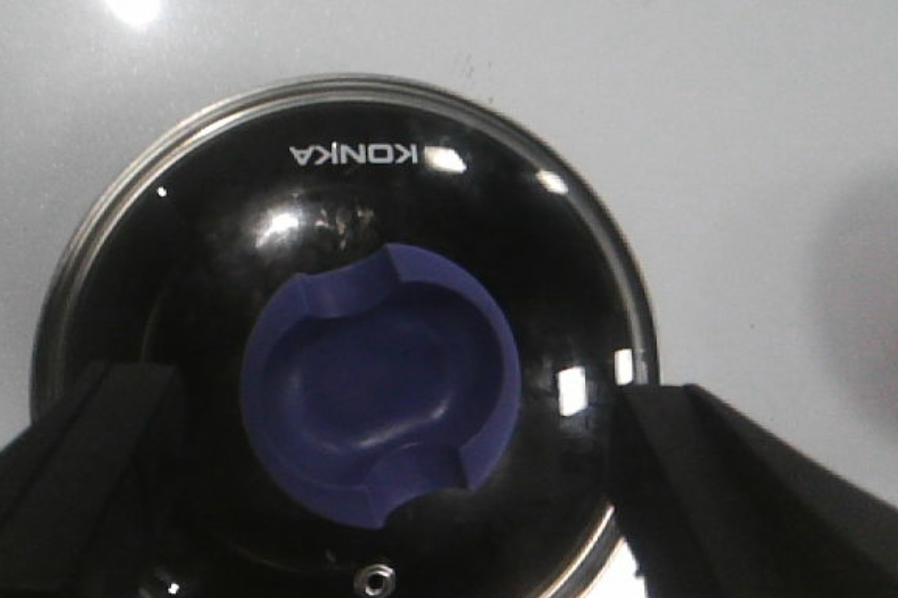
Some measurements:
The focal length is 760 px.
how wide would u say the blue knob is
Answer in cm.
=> About 6.0 cm, judging by the image.
